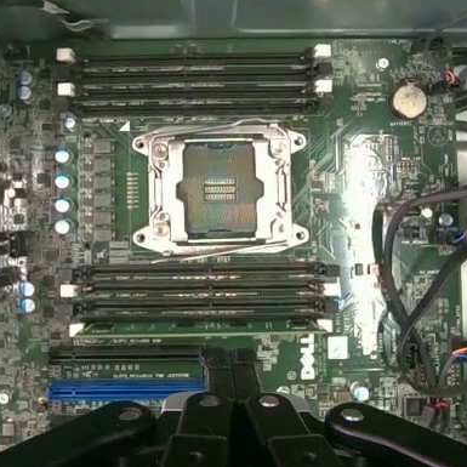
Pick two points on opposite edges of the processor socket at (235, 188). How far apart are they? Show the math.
True span ≈ 8.3 cm
Edges: (149, 191), (290, 187)
Apparent span = √((290 - 149)² + (191 - 187)²) = 141 px
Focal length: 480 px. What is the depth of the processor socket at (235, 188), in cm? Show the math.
Depth = focal length · true span / apparent span = 480 · 8.3 / 141 = 28.3 cm
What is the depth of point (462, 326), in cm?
29.8
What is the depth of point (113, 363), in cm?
28.2
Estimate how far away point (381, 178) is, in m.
0.287
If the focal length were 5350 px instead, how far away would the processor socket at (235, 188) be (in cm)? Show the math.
Depth = focal length · true span / apparent span = 5350 · 8.3 / 141 = 314.9 cm
